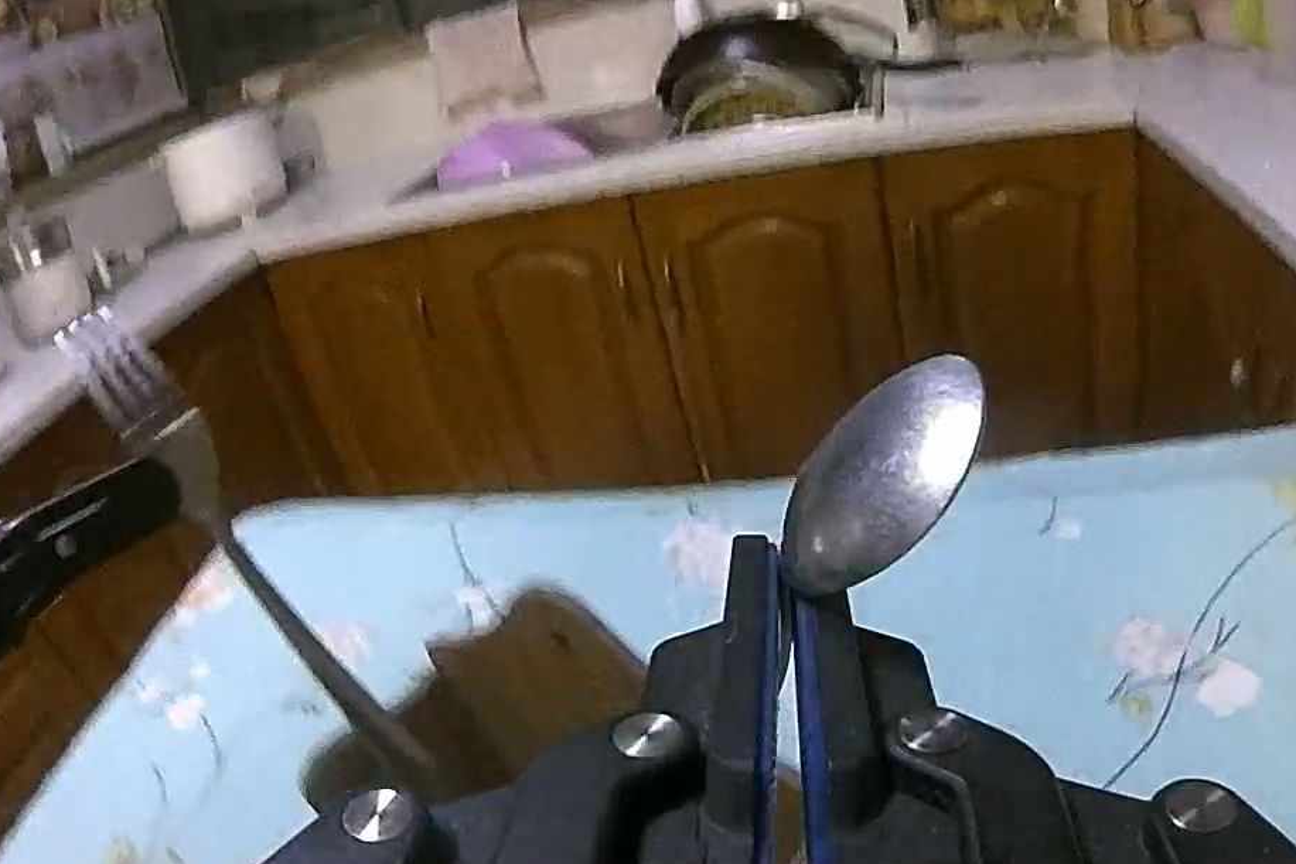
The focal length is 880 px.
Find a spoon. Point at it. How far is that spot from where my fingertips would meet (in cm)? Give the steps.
Where the fingertips would meet: pixel (778, 577), depth: about 12.9 cm
Spoon: pixel (892, 465), depth: about 11.1 cm
Forward = object depth - fingertip depth = 11.1 - 12.9 = -1.8 cm
Right of the fingertips: about 1.4 cm
Down from the fingertips: about -2.0 cm
Straight-line distance = sqrt(forward^2 + right^2 + down^2) = sqrt((-1.8)^2 + 1.4^2 + (-2.0)^2) = 3.0 cm
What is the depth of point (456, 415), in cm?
142.4
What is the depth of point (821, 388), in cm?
131.8
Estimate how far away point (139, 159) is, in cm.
161.9
